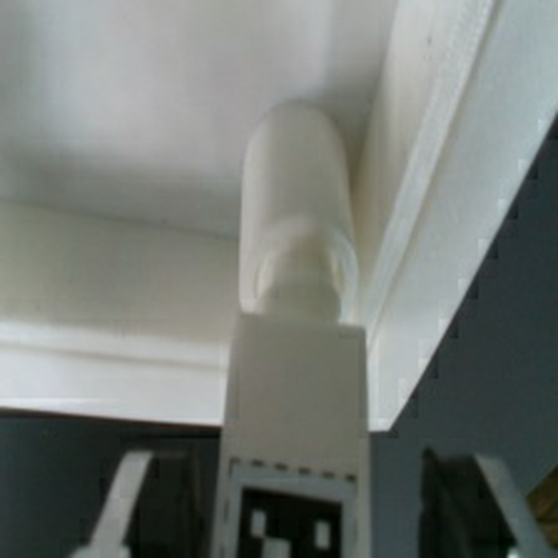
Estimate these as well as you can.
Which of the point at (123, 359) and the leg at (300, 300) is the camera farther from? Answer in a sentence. The point at (123, 359) is further away.
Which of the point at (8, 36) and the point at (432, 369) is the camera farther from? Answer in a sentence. The point at (432, 369) is further away.
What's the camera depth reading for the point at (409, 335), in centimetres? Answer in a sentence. The camera is 12.0 centimetres from the point at (409, 335).
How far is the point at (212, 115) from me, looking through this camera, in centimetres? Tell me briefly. Close to 11.4 centimetres.
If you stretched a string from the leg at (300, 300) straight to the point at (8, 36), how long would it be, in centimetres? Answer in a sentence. That's roughly 8.4 centimetres.
